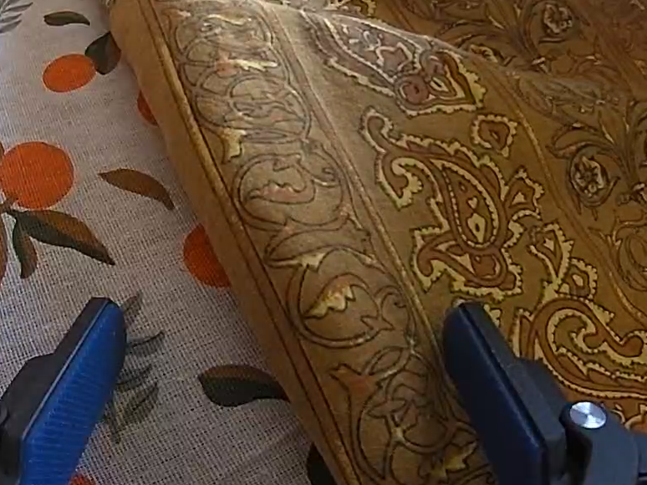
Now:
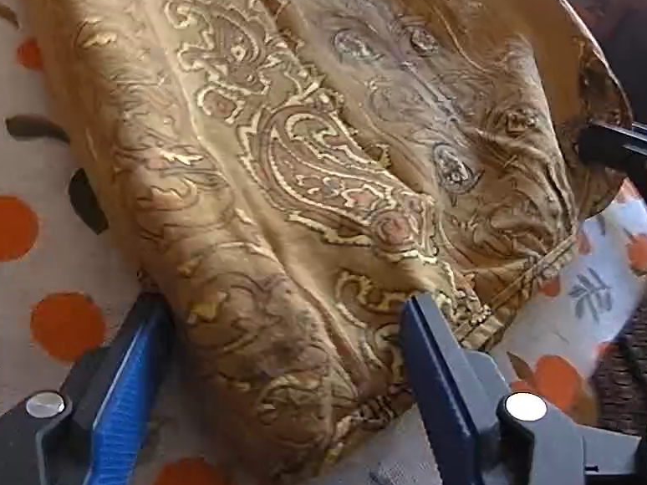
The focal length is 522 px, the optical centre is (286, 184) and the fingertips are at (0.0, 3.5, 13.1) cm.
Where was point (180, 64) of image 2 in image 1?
[419, 275]
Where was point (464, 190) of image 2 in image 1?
out of view
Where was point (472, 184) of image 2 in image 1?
out of view
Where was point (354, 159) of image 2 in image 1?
[616, 361]
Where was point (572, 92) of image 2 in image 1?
out of view
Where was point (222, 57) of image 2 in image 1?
[462, 240]
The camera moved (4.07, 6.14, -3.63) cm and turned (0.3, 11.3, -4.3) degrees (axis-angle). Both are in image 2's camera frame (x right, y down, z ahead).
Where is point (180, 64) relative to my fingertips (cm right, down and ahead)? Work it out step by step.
Same point in image 1: (419, 275)
Lens distortion: small
Corrected for the turn = (419, 275) rotated by (-0.3, -11.3, 4.3) degrees = (306, 281)
Shift in y = 281 − 64 = 217 px
Pixels from centre = 281 − 184 = 97 px
Depth = (focal length × move down − pixels from centre × move ahead) ÷ shift = (522 × 6.14 − 97 × (-3.63)) ÷ 217 = (3205.08 − (-352.11)) ÷ 217 = 3557.19 ÷ 217 = 16.4 cm
Right of the camera ≈ -3.5 cm
Down from the camera ≈ -3.9 cm
Offset = (right, down, depth) − fingertips = (-3.5, -3.9, 16.4) − (0.0, 3.5, 13.1) = (-3.5, -7.4, 3.3) cm
Would the fingertips close on that exact spot? no
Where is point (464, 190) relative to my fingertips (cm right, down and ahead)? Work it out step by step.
Same point in image 1: out of view, so can't triangulate
Depth by eye ≈ 16.8 cm
Right of the camera ≈ 6.0 cm
Down from the camera ≈ 0.2 cm
Offset = (right, down, depth) − fingertips = (6.0, 0.2, 16.8) − (0.0, 3.5, 13.1) = (6.0, -3.3, 3.7) cm
Would the fingertips close on that exact spot? no
